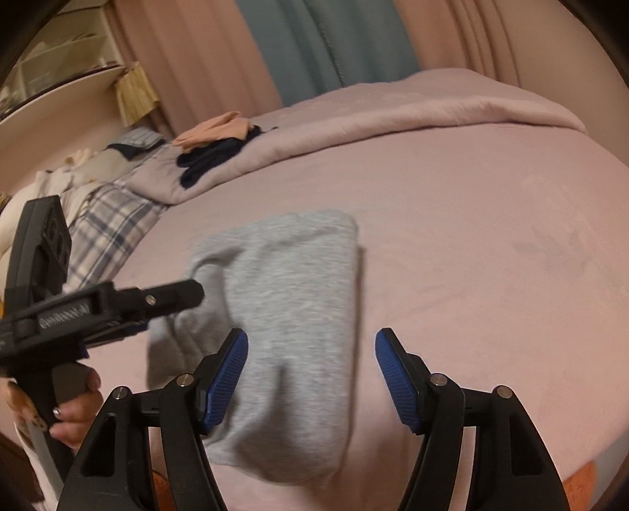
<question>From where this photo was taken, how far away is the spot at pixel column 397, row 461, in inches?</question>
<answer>approximately 4.8 inches</answer>
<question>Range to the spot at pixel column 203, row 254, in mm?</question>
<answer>approximately 251 millimetres</answer>
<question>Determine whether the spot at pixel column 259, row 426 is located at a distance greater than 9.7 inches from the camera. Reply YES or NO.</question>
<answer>NO</answer>
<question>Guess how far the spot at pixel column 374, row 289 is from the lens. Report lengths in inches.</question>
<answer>approximately 9.3 inches</answer>
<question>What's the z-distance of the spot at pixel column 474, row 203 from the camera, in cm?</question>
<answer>approximately 27.4 centimetres</answer>
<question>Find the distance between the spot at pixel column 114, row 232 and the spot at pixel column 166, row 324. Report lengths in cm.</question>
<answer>approximately 72.7 centimetres</answer>
